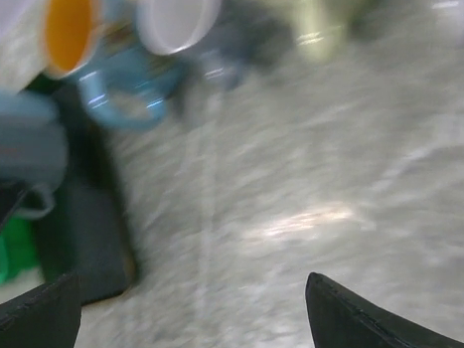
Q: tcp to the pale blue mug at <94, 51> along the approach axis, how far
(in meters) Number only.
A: 0.233
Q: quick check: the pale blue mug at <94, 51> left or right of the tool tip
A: left
